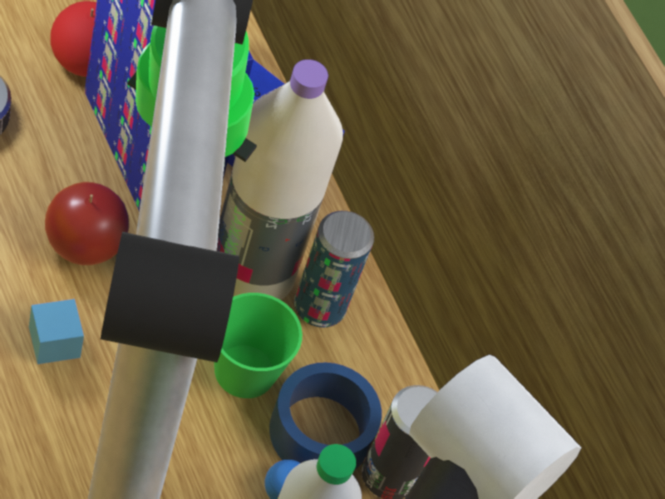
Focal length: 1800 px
Input: Distance of the can seen at <396, 447> from the lens?
Output: 1.60 meters.
Input: Distance of the cup seen at <257, 344> from the lens?
Output: 1.73 meters.
Input: Distance of the point at <115, 12> from the lens?
Output: 1.71 meters.
Input: Distance of the point at <396, 474> from the lens?
Output: 1.63 meters.
